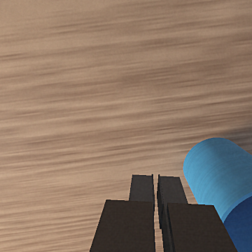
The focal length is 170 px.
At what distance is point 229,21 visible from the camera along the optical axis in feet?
0.447

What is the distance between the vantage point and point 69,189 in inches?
7.72

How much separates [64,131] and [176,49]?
0.132 m

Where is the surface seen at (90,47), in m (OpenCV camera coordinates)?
(-0.030, -0.069, 0.150)

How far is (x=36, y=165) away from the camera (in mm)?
189

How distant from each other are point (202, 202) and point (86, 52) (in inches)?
6.28

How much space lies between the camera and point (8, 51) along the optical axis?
0.156 metres

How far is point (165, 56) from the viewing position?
14.8 centimetres

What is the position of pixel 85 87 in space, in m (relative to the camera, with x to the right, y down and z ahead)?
(-0.036, -0.036, 0.161)

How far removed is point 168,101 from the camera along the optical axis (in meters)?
0.160

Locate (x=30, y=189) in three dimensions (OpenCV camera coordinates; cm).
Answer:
(-10.4, 7.1, 19.9)

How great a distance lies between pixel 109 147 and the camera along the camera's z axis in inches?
7.01

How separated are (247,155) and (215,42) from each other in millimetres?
102

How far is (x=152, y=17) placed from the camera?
0.458ft

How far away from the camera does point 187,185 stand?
187 mm
